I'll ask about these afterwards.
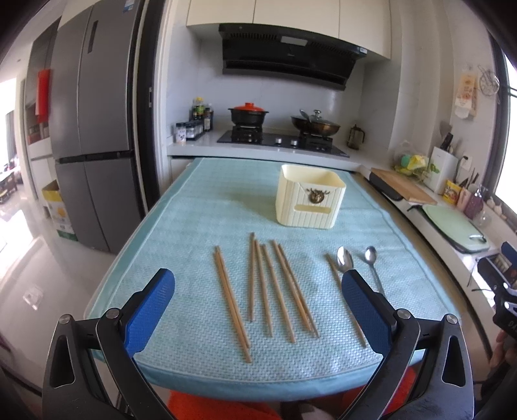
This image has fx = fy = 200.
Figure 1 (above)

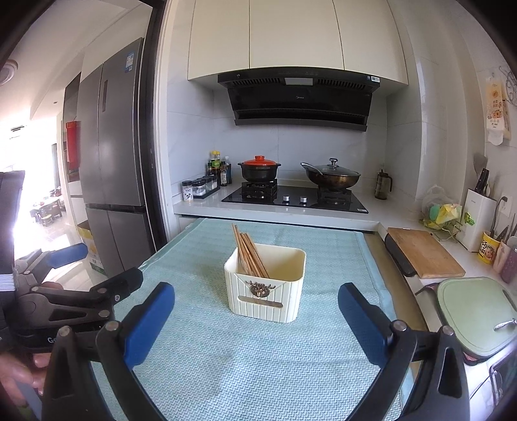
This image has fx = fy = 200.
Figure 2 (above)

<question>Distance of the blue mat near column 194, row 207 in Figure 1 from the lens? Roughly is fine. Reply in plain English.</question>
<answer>The photo places the blue mat near column 194, row 207 in Figure 1 at a depth of 0.56 metres.</answer>
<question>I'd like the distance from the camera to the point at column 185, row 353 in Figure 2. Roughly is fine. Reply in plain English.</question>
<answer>The point at column 185, row 353 in Figure 2 has a depth from the camera of 0.32 metres.</answer>
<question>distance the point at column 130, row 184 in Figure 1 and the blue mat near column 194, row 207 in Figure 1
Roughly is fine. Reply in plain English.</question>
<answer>The vector from the point at column 130, row 184 in Figure 1 to the blue mat near column 194, row 207 in Figure 1 has a length of 0.67 metres.</answer>
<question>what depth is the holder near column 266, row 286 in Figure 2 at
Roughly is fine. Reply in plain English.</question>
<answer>The holder near column 266, row 286 in Figure 2 sits 0.37 metres from the camera.</answer>
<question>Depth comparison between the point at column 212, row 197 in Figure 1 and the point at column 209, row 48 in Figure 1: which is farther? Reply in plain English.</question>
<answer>Out of the point at column 212, row 197 in Figure 1 and the point at column 209, row 48 in Figure 1, the one further from the camera is the point at column 209, row 48 in Figure 1.</answer>
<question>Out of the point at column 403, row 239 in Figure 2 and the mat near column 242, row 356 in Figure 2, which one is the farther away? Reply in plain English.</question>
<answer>In terms of distance to the camera, between the point at column 403, row 239 in Figure 2 and the mat near column 242, row 356 in Figure 2 the larger belongs to the point at column 403, row 239 in Figure 2.</answer>
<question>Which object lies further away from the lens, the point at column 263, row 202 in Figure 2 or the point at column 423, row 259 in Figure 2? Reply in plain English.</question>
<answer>Out of the point at column 263, row 202 in Figure 2 and the point at column 423, row 259 in Figure 2, the one further from the camera is the point at column 263, row 202 in Figure 2.</answer>
